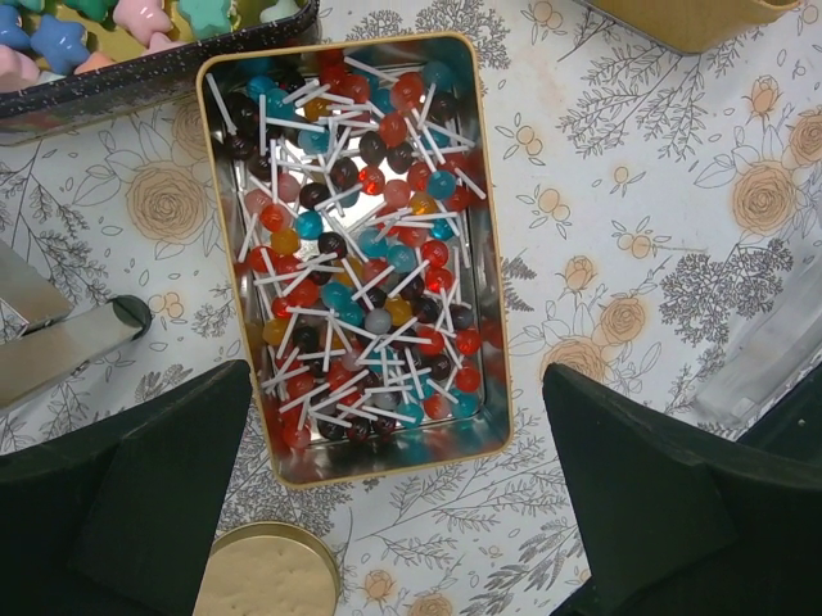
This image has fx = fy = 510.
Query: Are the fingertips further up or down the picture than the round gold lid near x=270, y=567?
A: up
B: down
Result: A: up
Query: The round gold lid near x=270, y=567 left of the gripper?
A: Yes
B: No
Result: A: Yes
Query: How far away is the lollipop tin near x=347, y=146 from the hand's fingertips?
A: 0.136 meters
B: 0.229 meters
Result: A: 0.136 meters
